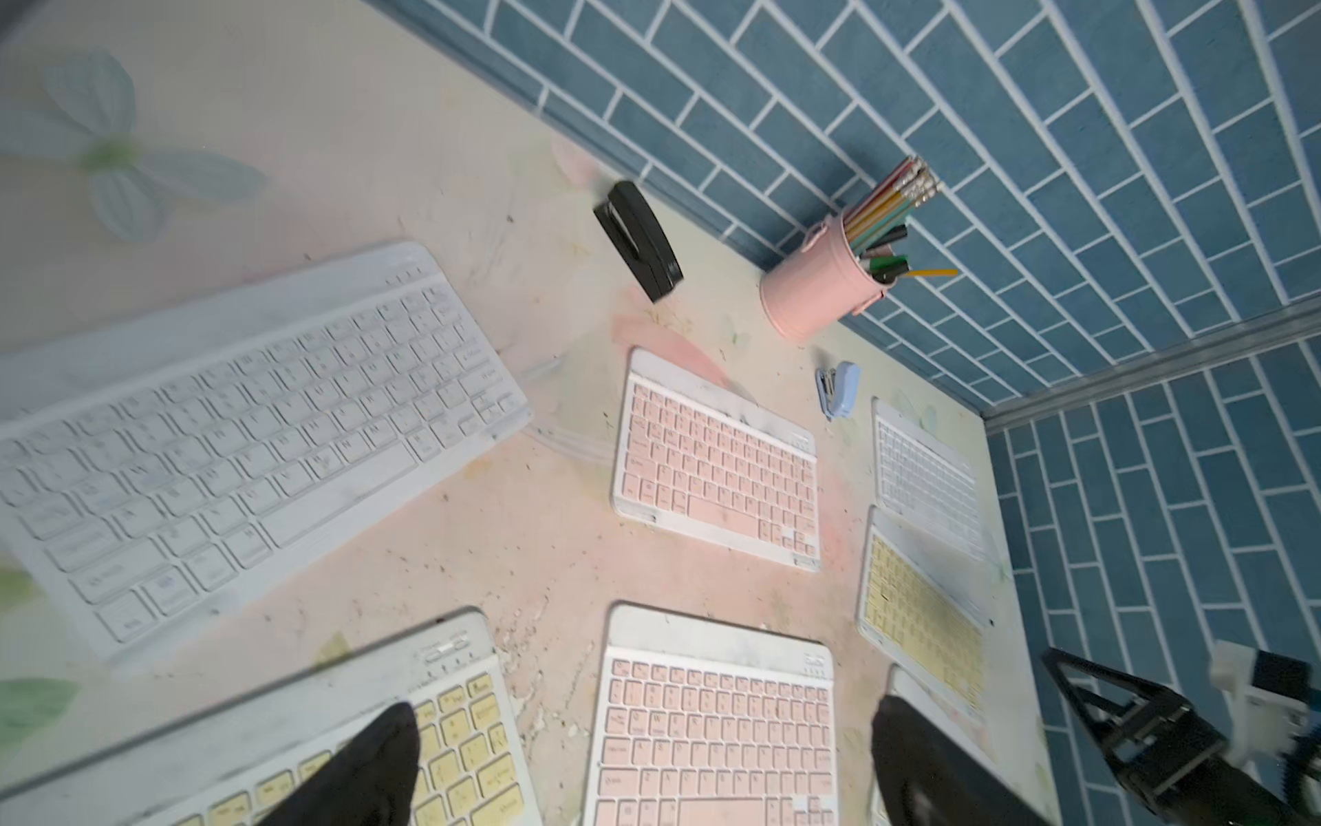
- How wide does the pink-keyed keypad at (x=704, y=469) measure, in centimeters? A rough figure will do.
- Approximately 10 centimeters.
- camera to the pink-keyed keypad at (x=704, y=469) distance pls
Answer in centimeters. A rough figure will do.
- Depth: 42 centimeters.
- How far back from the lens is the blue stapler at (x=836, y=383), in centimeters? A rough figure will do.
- I'd say 54 centimeters.
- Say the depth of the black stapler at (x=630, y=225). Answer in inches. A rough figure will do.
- Its depth is about 17 inches.
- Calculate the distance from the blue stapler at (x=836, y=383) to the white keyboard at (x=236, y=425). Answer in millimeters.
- Somewhere around 536 millimeters.
